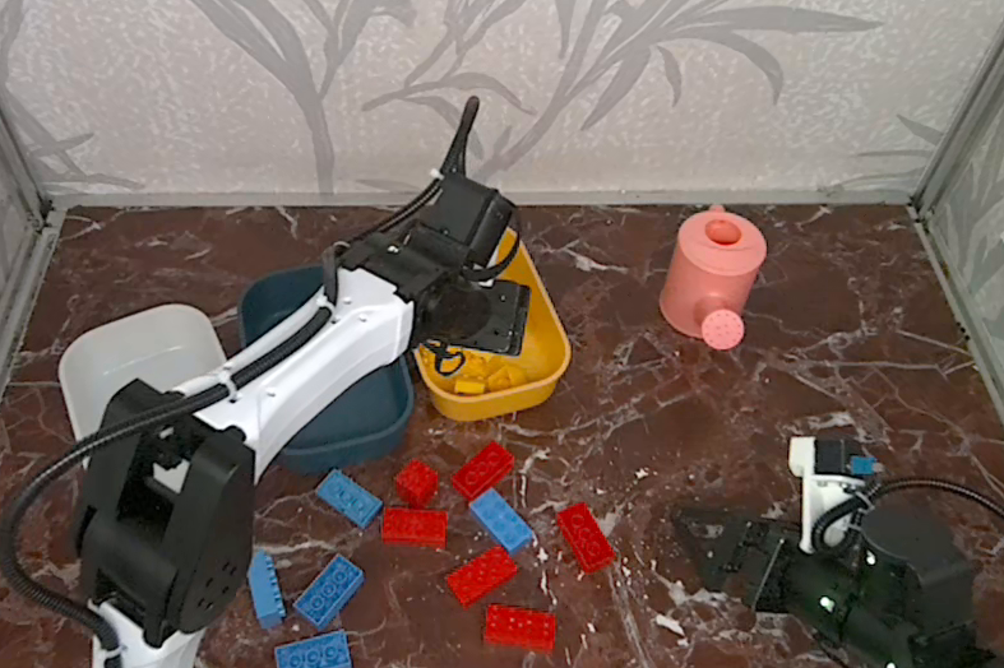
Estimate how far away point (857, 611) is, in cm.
67.8
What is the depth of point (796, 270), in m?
1.16
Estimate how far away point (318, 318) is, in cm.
60.7
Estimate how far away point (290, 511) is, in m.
0.96
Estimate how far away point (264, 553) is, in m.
0.90
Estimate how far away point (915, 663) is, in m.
0.62
